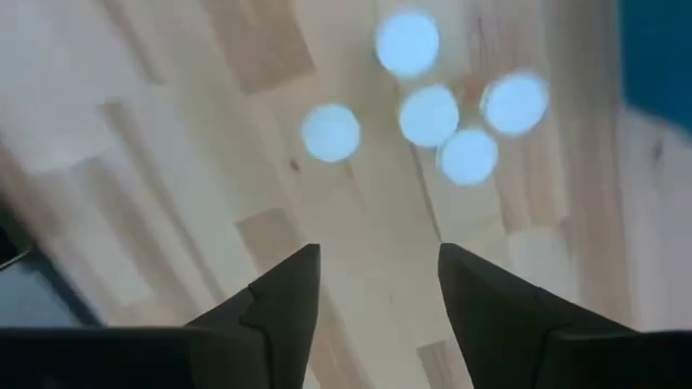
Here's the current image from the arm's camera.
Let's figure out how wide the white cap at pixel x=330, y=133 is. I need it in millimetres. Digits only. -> 26
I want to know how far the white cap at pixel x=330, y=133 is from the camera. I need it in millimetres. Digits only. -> 160
